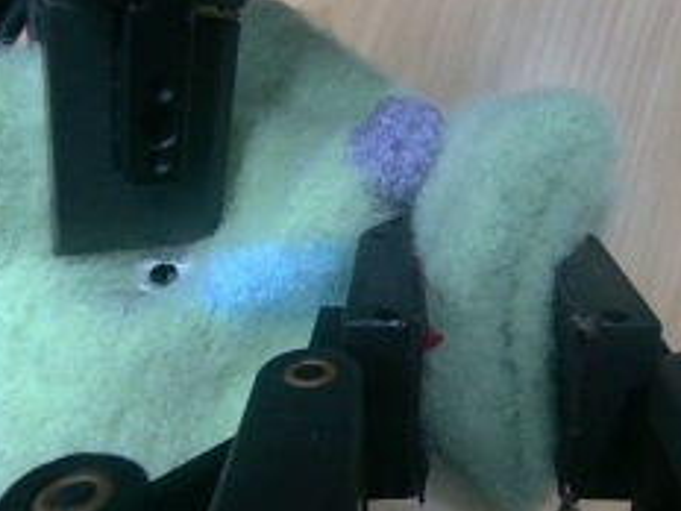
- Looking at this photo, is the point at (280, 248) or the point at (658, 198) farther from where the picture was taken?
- the point at (658, 198)
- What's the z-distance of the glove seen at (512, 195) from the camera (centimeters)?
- Estimated at 8.2 centimeters.
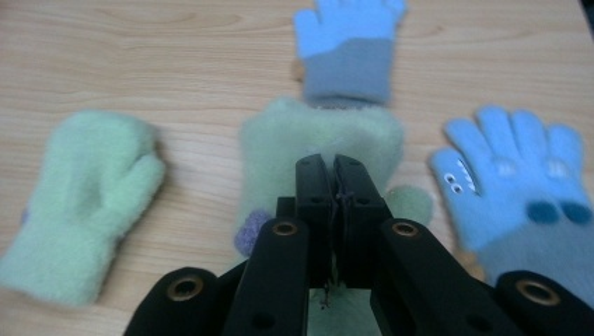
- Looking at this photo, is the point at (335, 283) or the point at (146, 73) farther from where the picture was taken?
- the point at (146, 73)
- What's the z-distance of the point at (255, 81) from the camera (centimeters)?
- Estimated at 22.7 centimeters.
